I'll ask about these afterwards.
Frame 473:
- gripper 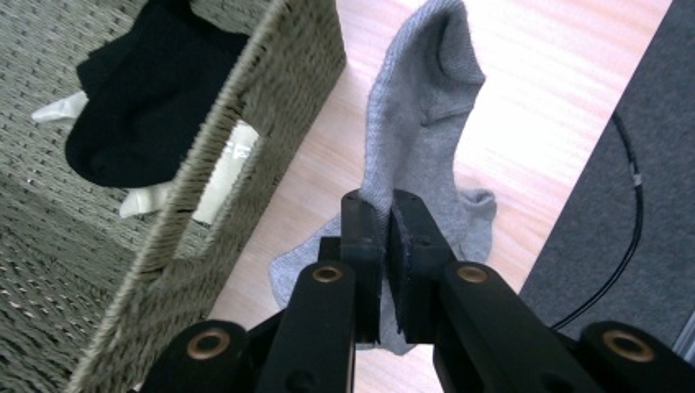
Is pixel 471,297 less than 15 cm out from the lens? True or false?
true

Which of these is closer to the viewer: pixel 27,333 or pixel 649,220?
pixel 27,333

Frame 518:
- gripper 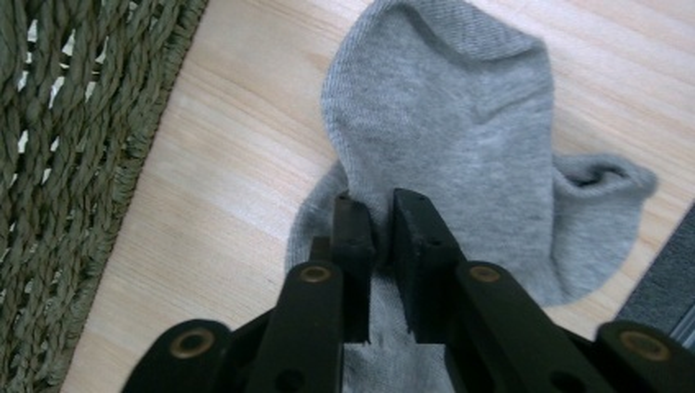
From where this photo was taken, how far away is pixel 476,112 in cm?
10.0

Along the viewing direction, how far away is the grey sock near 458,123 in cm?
10.2

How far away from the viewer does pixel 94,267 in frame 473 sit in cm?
28.1

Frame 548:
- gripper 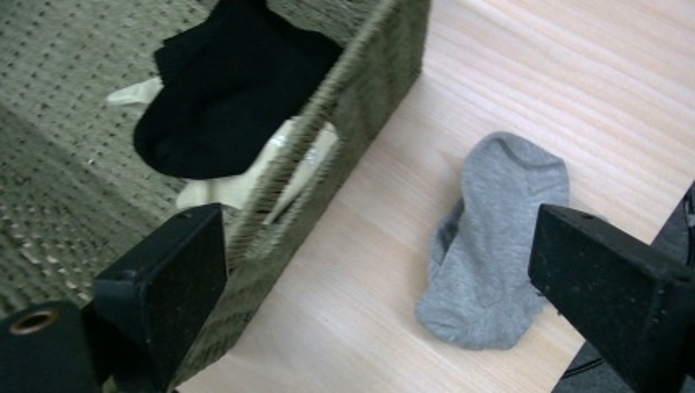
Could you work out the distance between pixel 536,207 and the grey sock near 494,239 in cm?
3.7

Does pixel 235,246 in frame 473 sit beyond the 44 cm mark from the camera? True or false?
false

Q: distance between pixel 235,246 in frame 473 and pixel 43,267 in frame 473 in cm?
16.0

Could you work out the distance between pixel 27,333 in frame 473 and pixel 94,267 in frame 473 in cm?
8.1

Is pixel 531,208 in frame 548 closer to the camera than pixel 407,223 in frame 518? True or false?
false

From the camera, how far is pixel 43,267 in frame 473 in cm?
27.5

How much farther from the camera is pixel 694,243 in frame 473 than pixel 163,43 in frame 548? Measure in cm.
60.0

